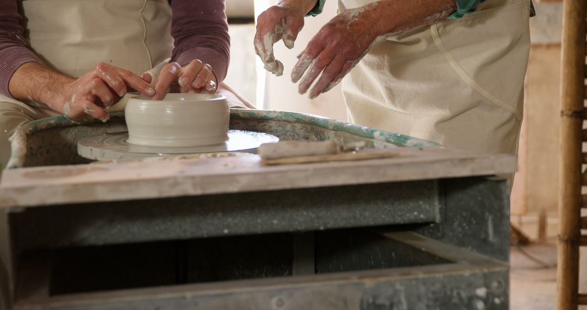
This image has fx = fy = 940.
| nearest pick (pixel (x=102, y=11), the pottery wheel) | The pottery wheel. |
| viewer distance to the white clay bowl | 141 centimeters. |
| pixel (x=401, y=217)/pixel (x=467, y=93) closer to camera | Pixel (x=401, y=217). |
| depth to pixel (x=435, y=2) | 155 centimeters. |
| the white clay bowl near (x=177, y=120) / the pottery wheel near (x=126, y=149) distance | 9 centimeters. |
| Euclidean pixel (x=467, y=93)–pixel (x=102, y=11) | 70 centimeters. |
